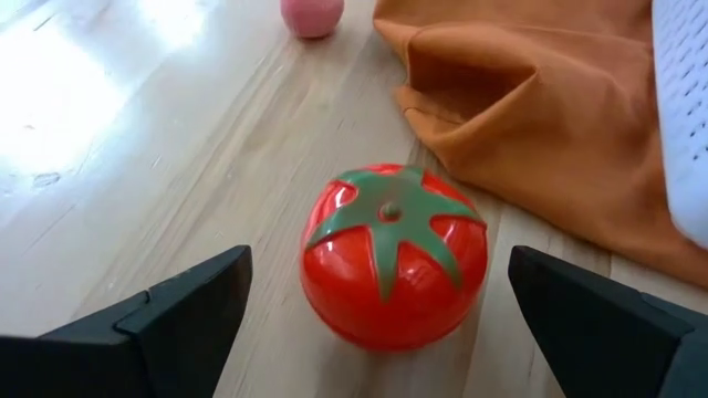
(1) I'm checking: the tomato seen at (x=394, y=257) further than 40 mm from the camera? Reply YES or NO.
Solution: YES.
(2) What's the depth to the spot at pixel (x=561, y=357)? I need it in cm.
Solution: Approx. 8.5 cm.
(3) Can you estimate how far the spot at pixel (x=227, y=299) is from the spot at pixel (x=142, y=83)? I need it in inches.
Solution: Approx. 5.5 in.
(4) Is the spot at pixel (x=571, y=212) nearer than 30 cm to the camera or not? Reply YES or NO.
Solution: YES.
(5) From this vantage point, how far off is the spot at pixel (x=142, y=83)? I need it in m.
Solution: Approx. 0.174 m.
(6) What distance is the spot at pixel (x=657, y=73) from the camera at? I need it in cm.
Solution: Approx. 16.4 cm.
